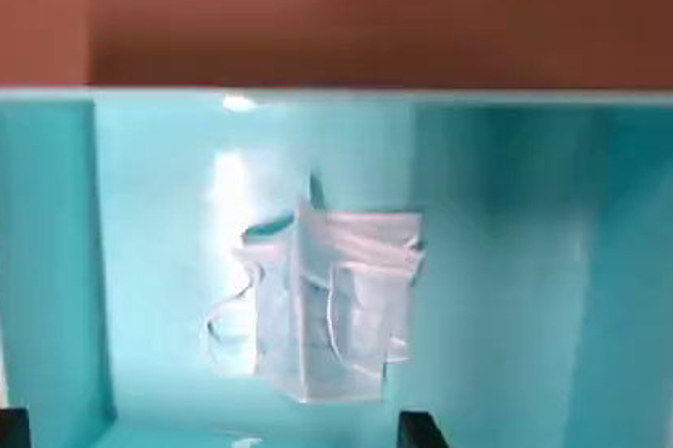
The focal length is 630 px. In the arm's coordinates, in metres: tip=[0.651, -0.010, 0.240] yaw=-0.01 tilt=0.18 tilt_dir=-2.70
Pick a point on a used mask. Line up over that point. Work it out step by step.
Used mask: at (329, 306)
Spot straight below the gripper: (302, 228)
Error right in the picture: about 0.016 m
Error up in the picture: about -0.048 m
Picture right, in the arm's axes = (cos(yaw), sin(yaw)) = (cos(-0.01), sin(-0.01)) = (1.000, -0.010)
Picture up, in the arm's axes = (-sin(yaw), cos(yaw)) = (0.010, 1.000)
Move = error right * picture right + error up * picture up = 0.016 * (1.000, -0.010) + (-0.048) * (0.010, 1.000) = (0.016, -0.048) m
Goal = tip + move = (0.651, -0.010) + (0.016, -0.048) = (0.667, -0.058) m
Distance to move = sqrt(0.016^2 + (-0.048)^2) = 0.051 m
Already lined up (within 0.02 m)? 0.051 >= 0.02, so no
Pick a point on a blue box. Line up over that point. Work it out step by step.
Blue box: at (490, 379)
Spot straight below the gripper: (302, 228)
Error right in the picture: about 0.114 m
Error up in the picture: about -0.091 m
Picture right, in the arm's axes = (cos(yaw), sin(yaw)) = (cos(-0.01), sin(-0.01)) = (1.000, -0.010)
Picture up, in the arm's axes = (-sin(yaw), cos(yaw)) = (0.010, 1.000)
Move = error right * picture right + error up * picture up = 0.114 * (1.000, -0.010) + (-0.091) * (0.010, 1.000) = (0.113, -0.092) m
Goal = tip + move = (0.651, -0.010) + (0.113, -0.092) = (0.764, -0.102) m
Distance to move = sqrt(0.113^2 + (-0.092)^2) = 0.146 m
Already lined up (within 0.02 m)? 0.146 >= 0.02, so no
